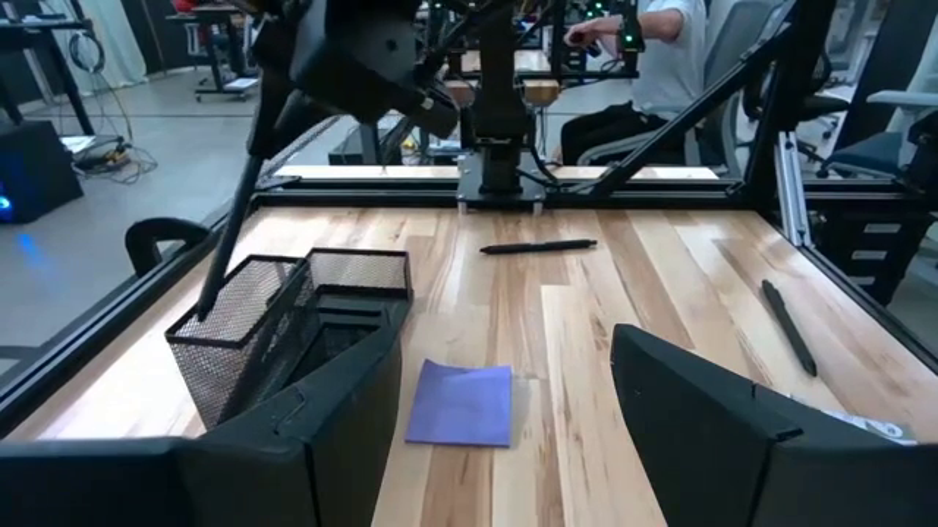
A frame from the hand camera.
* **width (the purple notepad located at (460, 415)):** 0.076 m
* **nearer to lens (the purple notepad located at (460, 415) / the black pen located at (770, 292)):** the purple notepad
